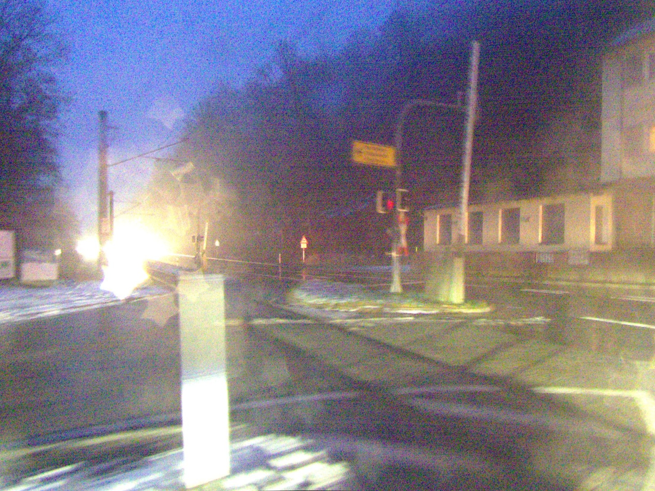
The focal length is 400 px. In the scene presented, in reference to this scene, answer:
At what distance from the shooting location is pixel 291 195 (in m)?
44.7

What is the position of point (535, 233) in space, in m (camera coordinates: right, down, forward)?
(10.44, -0.60, 20.78)

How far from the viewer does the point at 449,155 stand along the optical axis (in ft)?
34.9

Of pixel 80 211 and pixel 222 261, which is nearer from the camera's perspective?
pixel 80 211

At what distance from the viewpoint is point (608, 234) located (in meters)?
19.4

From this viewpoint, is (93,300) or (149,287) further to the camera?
(149,287)

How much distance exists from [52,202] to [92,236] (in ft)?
142

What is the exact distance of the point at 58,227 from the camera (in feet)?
173

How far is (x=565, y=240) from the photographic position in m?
19.4

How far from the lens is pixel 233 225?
71.8 m

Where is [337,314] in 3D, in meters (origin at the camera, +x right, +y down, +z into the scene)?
(0.22, 1.45, 8.83)

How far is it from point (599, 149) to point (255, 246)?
1787 inches

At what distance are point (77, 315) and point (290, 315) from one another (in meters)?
4.64

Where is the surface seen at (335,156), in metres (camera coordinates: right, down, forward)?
(0.22, -2.46, 11.61)

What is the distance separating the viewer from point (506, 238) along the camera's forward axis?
22.2 metres

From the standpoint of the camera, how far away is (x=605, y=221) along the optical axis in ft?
63.2

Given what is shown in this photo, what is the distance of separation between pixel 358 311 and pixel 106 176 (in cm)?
1358

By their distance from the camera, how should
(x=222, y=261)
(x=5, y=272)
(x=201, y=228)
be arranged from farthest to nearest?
(x=222, y=261) > (x=201, y=228) > (x=5, y=272)

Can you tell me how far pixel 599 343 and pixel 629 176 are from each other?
7.38 meters

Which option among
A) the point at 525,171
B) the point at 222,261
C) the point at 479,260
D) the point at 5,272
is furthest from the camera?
the point at 222,261

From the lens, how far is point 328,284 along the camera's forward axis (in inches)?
551

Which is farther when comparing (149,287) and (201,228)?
(201,228)

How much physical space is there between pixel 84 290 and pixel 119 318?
5359 millimetres
